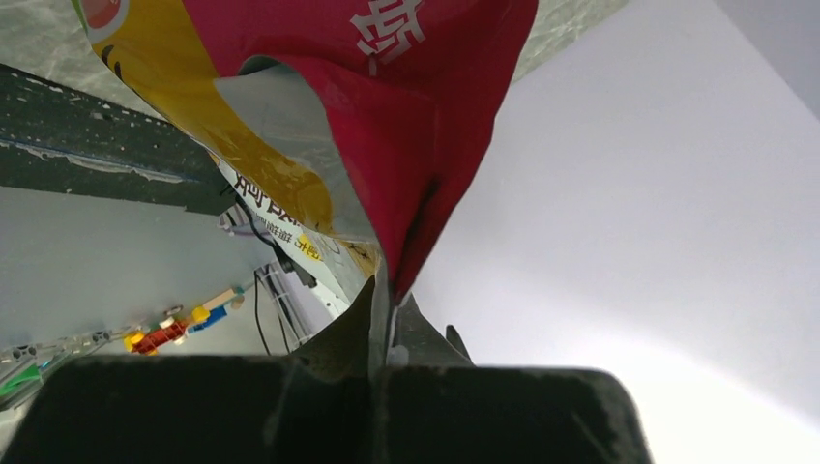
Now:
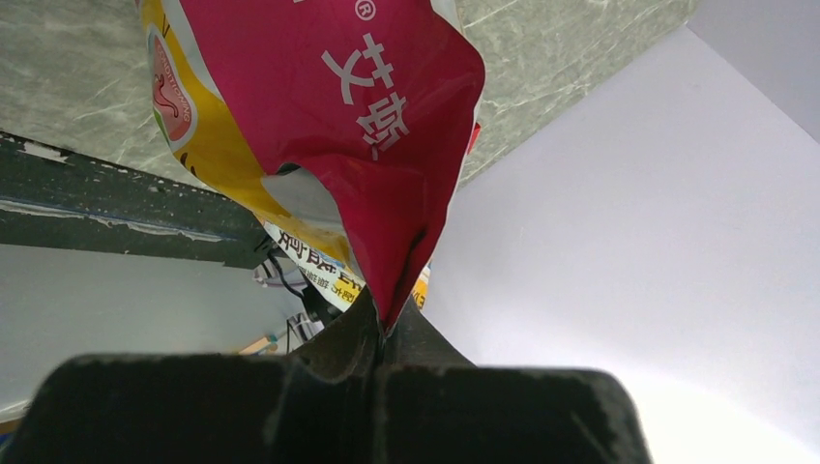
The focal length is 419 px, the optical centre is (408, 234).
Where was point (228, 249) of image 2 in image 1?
[190, 192]
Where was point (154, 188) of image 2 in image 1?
[98, 115]
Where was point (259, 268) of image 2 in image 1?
[224, 214]
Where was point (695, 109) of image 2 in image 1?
[685, 60]
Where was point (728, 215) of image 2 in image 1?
[707, 170]
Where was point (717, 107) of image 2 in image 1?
[706, 59]
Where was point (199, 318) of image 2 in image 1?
[159, 268]
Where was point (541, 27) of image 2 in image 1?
out of view
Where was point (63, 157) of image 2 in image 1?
out of view
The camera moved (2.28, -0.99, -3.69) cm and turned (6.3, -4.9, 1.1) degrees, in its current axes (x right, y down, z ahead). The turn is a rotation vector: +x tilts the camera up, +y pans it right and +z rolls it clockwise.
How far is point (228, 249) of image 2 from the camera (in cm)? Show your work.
In image 1: (190, 192)
Lens distortion: small
Without the rotation = (190, 192) rotated by (-6.3, 4.9, -1.1) degrees = (234, 243)
Disparity in x = 234 - 228 = 6 px, too small to triangulate
Estimated depth ≈ 57.5 cm
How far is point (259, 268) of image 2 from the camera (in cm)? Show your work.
In image 1: (224, 214)
Lens distortion: small
Without the rotation = (224, 214) rotated by (-6.3, 4.9, -1.1) degrees = (265, 263)
Disparity in x = 265 - 259 = 6 px, too small to triangulate
Estimated depth ≈ 67.0 cm
